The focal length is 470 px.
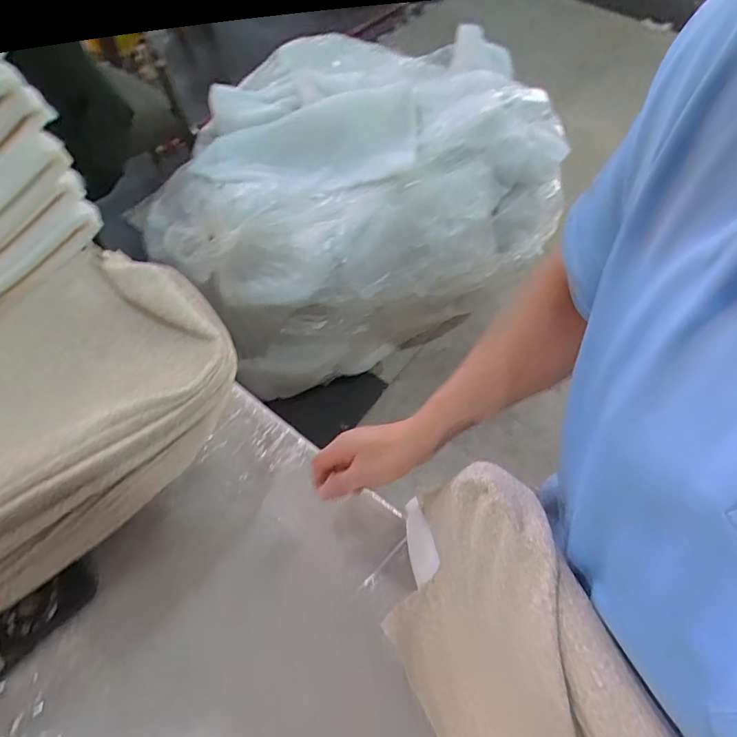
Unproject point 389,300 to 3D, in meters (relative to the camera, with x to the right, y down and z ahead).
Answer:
(0.052, -0.169, 1.173)

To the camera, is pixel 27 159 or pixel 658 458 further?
pixel 27 159

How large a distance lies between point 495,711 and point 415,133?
119.3 cm

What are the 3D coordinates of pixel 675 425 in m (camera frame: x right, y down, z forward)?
(0.156, 0.029, 0.240)

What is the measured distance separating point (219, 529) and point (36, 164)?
1.960ft

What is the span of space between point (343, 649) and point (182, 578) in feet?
0.649

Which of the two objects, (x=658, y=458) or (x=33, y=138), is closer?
(x=658, y=458)

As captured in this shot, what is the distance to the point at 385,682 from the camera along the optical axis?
1.669 feet

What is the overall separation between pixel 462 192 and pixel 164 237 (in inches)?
30.30

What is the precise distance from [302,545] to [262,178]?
91.6 centimetres

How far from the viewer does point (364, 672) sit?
0.512 m

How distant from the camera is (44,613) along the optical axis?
0.515m

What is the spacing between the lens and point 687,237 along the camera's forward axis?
23.5cm

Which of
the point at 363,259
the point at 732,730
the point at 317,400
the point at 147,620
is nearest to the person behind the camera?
the point at 732,730

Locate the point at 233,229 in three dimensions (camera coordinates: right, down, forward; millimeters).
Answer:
(-308, -317, 1074)

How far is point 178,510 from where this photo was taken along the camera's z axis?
0.577 metres

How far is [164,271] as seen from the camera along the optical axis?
0.588m

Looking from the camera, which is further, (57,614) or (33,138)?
(33,138)

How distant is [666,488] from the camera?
24.9 cm

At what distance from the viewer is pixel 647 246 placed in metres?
0.263

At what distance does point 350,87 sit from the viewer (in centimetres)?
112.4

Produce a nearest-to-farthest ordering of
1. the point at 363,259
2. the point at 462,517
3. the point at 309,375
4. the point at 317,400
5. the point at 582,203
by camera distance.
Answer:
the point at 582,203
the point at 462,517
the point at 363,259
the point at 309,375
the point at 317,400

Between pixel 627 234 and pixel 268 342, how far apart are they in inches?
39.21
